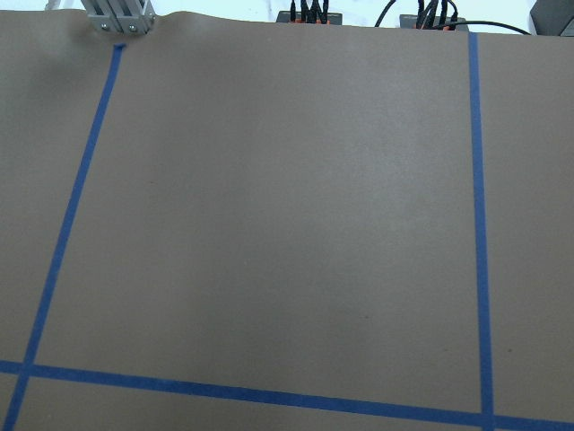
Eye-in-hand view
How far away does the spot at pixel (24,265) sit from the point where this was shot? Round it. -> 0.39 meters.
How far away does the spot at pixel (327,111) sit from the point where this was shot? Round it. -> 0.44 meters.
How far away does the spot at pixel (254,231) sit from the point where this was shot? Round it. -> 0.40 meters.
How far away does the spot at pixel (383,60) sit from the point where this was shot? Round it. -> 0.46 meters.
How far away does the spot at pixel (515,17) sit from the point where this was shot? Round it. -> 0.60 meters.
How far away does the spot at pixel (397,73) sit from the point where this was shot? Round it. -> 0.45 meters.
